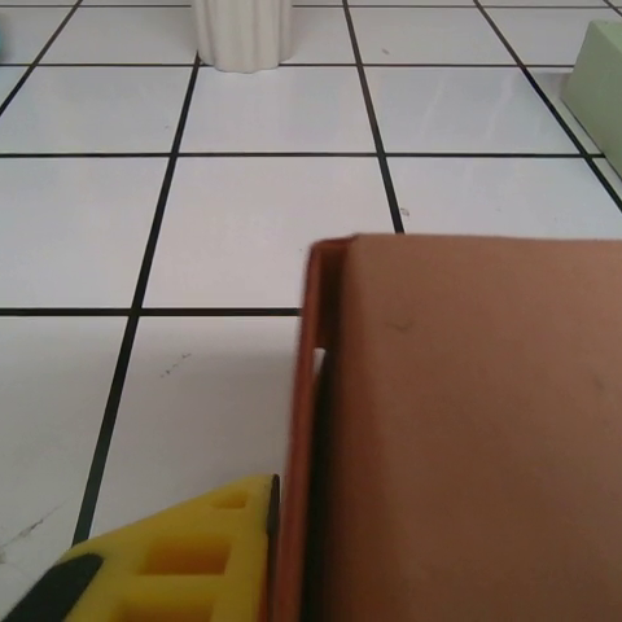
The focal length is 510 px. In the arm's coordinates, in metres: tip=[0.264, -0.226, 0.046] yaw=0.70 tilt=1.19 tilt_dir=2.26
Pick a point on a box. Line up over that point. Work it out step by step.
Box: pixel (495, 452)
Going straight down, the gripper lands at: (284, 568)
Gap right in the picture ≈ 0.022 m
Gap up in the picture ≈ -0.009 m (measured parallel to the ground, though from here the point appears above the landing spot)
Picture right, in the arm's axes = (cos(yaw), sin(yaw)) = (cos(0.70), sin(0.70)) = (0.765, 0.644)
Picture up, in the arm's axes = (-sin(yaw), cos(yaw)) = (-0.644, 0.765)
Move = gap right · picture right + gap up · picture up = 0.022 · (0.765, 0.644) + (-0.009) · (-0.644, 0.765) = (0.023, 0.007) m
New position = tip + move = (0.264, -0.226) + (0.023, 0.007) = (0.287, -0.219) m
Length of the move = √(0.023² + 0.007²) = 0.024 m
Lined up to begin with (within 0.02 m)? 0.024 ≥ 0.02, so no
